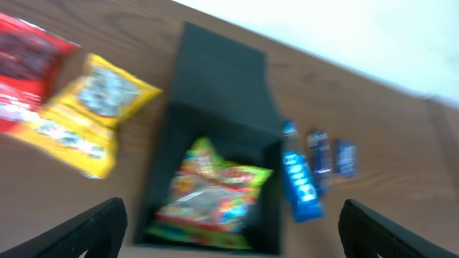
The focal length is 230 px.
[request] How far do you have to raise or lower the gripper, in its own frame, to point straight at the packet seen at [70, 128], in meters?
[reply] 0.061 meters down
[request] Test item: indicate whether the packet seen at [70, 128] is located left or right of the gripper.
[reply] Left
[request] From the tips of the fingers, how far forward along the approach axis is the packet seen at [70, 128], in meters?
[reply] Approx. 0.202 meters
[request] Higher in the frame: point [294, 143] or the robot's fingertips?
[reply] Point [294, 143]
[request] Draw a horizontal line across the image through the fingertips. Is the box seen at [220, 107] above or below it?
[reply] Above
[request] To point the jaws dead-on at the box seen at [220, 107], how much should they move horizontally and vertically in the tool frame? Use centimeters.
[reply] 1.6 centimeters to the left, 5.6 centimeters down
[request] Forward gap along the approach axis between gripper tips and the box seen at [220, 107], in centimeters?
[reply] Approx. 26.7 centimeters
